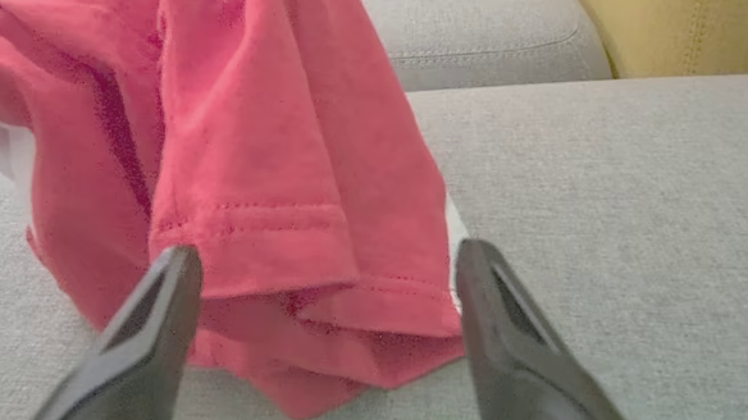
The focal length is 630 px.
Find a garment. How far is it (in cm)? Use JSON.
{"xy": [168, 82], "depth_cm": 15.1}
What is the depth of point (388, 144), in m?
0.19
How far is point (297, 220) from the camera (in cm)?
13.9
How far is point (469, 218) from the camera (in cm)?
25.6
